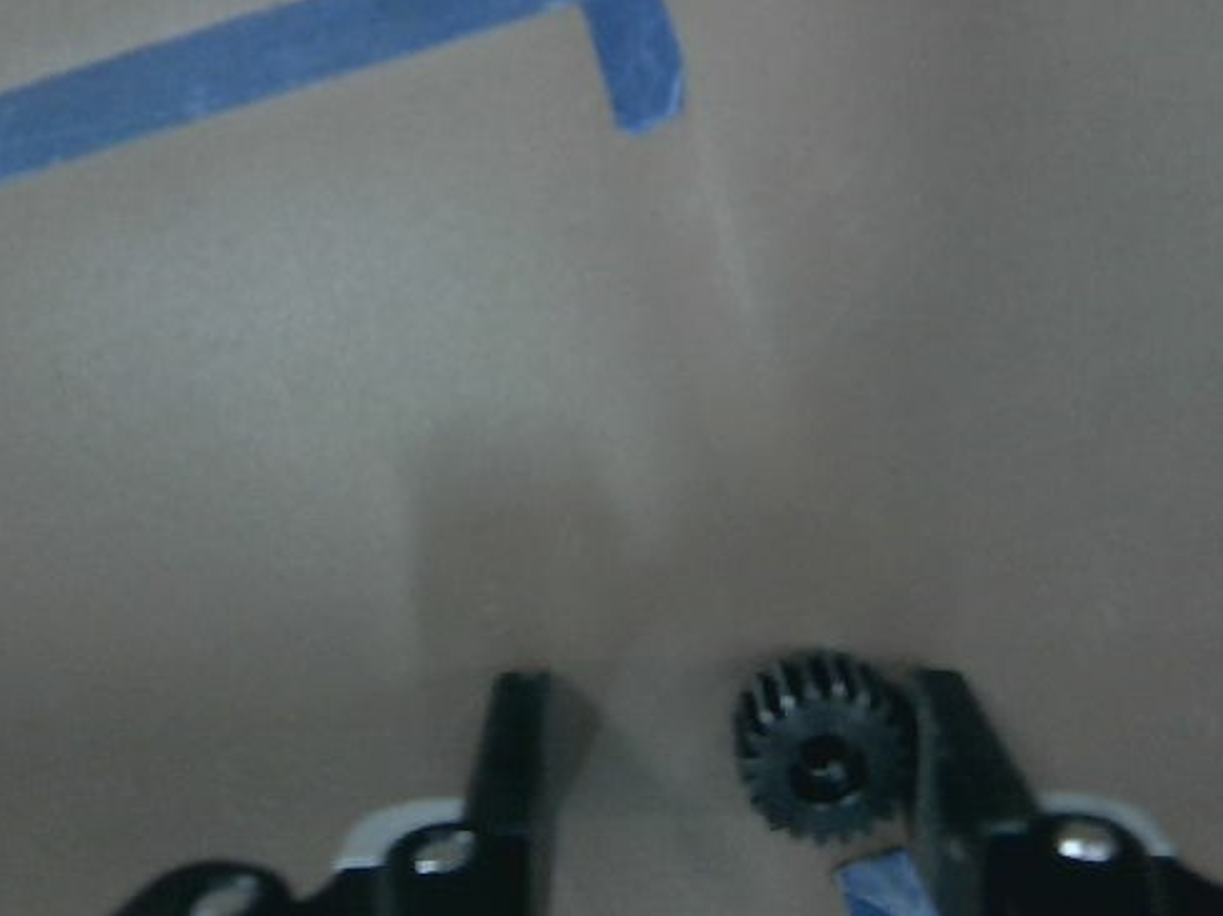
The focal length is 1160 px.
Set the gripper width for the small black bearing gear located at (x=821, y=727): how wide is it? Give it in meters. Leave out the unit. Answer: 0.022
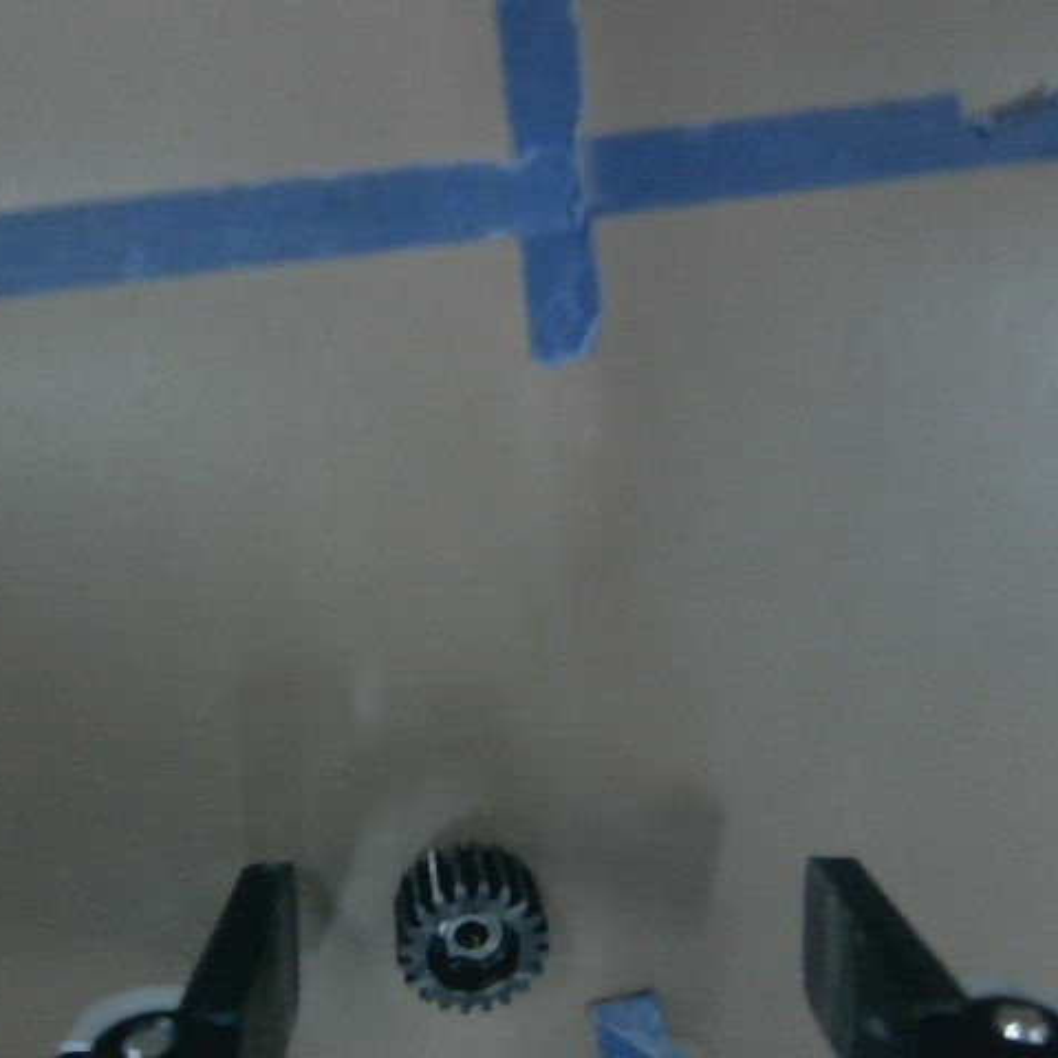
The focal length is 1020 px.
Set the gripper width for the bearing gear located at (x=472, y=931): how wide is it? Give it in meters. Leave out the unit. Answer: 0.022
